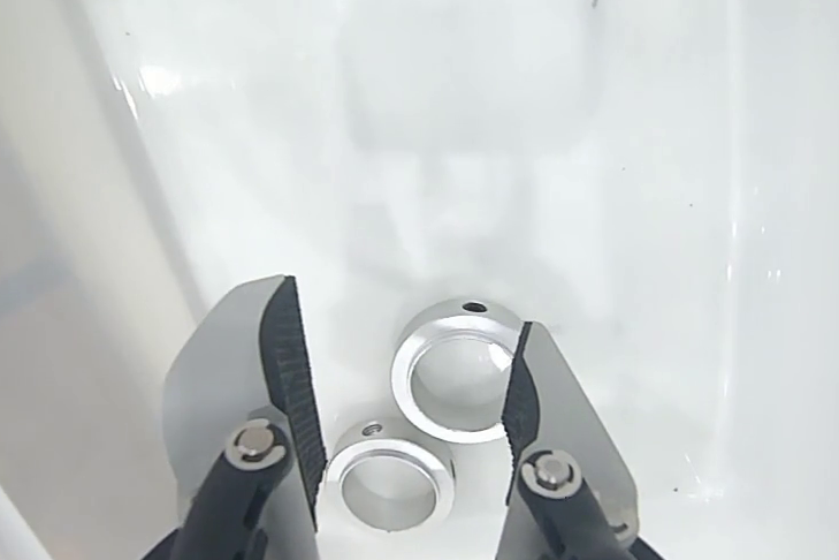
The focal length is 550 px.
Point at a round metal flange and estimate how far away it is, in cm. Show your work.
Pixel: (455, 354)
Endpoints: (441, 439), (465, 297)
Apparent size = sqrt((465 - 441)^2 + (439 - 297)^2) = 144 px
Physical size: about 5.0 cm
Depth = focal length * physical size / apparent size = 550 * 5.0 / 144 = 19.1 cm
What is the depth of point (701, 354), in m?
0.180
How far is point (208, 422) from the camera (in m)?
0.095
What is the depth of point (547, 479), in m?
0.088
